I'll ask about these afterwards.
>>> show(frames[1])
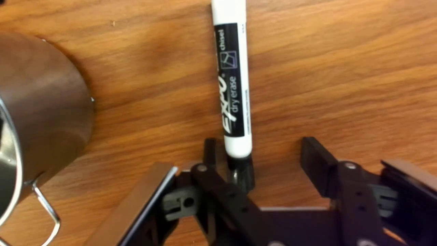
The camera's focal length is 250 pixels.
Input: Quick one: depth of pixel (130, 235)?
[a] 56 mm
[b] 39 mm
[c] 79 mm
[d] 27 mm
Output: c
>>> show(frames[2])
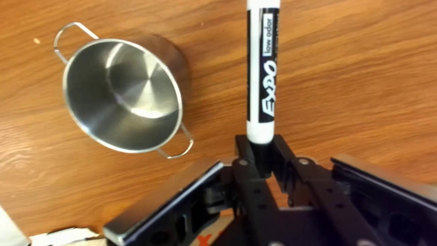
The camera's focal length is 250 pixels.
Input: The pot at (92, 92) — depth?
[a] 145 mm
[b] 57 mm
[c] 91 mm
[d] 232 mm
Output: d
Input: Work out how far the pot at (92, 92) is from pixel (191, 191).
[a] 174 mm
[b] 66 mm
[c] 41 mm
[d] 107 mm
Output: a
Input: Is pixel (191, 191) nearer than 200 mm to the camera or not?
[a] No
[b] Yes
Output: b
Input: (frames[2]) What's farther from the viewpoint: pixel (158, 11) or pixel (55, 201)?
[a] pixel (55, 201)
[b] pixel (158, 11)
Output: a
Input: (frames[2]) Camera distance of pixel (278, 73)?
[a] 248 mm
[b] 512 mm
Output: a
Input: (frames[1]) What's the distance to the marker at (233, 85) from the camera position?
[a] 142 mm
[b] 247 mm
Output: a
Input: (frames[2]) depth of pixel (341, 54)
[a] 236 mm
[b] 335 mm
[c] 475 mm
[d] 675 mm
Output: a
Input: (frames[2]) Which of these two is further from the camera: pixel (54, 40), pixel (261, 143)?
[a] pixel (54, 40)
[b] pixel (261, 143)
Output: a
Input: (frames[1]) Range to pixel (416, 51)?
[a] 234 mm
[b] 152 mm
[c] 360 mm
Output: b
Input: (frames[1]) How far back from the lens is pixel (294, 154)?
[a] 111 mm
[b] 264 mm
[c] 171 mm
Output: c
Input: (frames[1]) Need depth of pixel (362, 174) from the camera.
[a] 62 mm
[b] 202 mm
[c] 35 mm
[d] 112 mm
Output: d
